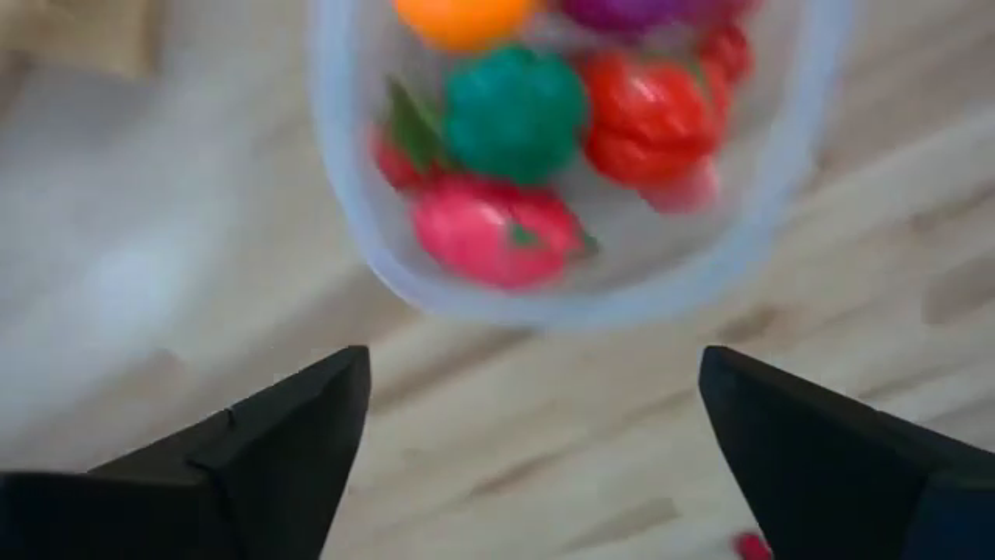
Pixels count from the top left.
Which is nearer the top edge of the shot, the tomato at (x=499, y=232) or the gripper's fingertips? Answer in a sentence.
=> The tomato at (x=499, y=232) is nearer the top of the shot than the gripper's fingertips.
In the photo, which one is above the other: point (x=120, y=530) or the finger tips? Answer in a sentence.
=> The finger tips appear above point (x=120, y=530) in the photo.
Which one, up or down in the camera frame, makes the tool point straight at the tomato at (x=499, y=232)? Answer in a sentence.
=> The answer is up.
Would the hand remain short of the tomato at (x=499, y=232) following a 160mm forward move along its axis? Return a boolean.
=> False
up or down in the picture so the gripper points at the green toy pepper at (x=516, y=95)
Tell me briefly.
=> Up.
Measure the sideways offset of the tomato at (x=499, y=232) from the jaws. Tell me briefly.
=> From here, 11mm to the left.
